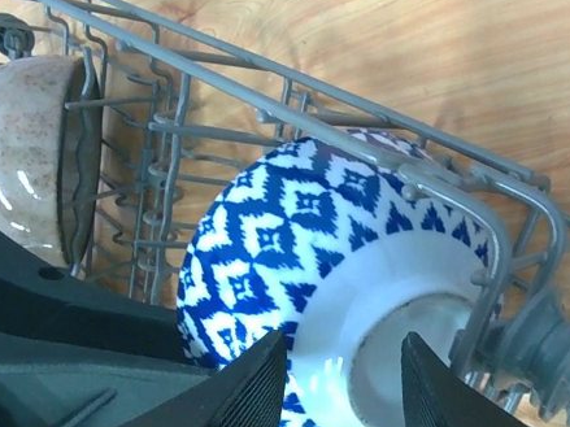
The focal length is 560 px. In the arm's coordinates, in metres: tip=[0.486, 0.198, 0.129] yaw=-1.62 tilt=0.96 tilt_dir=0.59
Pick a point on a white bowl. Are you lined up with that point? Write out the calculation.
White bowl: pixel (336, 262)
Spot straight below the gripper: (349, 340)
Gap right in the picture ≈ -0.007 m
Gap up in the picture ≈ 0.021 m
Picture right, in the arm's axes = (cos(yaw), sin(yaw)) = (cos(-1.62), sin(-1.62)) = (-0.049, -0.999)
Picture up, in the arm's axes = (-sin(yaw), cos(yaw)) = (0.999, -0.049)
Move = gap right * picture right + gap up * picture up = -0.007 * (-0.049, -0.999) + 0.021 * (0.999, -0.049) = (0.021, 0.006) m
Goal = tip + move = (0.486, 0.198) + (0.021, 0.006) = (0.507, 0.204) m
Length of the move = sqrt(0.021^2 + 0.006^2) = 0.022 m
Lined up (within 0.02 m)? 0.022 >= 0.02, so no
